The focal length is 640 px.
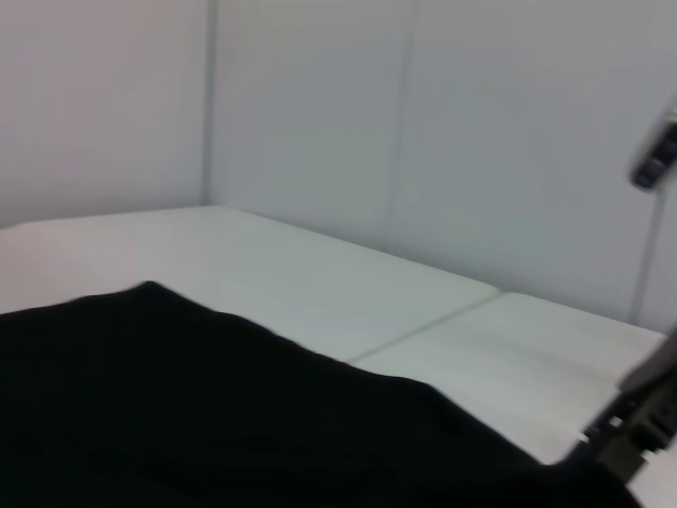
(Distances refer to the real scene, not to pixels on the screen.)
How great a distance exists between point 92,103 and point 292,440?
741mm

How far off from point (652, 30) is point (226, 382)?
66.8cm

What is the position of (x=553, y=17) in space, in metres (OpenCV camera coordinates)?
(0.293, -0.317, 0.857)

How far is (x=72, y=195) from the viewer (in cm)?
101.9

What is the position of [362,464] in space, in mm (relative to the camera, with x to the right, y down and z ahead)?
(21, 139, 436)

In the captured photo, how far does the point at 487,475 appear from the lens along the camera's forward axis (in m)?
0.428

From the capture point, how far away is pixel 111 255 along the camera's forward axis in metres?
0.843

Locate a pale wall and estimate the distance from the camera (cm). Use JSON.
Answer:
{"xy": [423, 139], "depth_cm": 99.0}

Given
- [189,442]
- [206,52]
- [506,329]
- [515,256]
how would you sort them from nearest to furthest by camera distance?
[189,442] → [506,329] → [515,256] → [206,52]

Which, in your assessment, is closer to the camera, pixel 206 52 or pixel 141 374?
pixel 141 374

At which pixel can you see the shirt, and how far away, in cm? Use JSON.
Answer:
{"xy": [213, 414], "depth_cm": 48.7}

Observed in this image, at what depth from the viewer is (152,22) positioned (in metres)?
1.057

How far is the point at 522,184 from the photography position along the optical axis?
92.1 cm

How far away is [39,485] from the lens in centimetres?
38.6

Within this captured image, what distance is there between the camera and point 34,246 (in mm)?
841

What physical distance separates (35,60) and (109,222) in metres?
0.251

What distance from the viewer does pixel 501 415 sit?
55.2 centimetres

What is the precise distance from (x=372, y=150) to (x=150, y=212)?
393 millimetres

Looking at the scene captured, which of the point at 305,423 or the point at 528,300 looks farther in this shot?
the point at 528,300
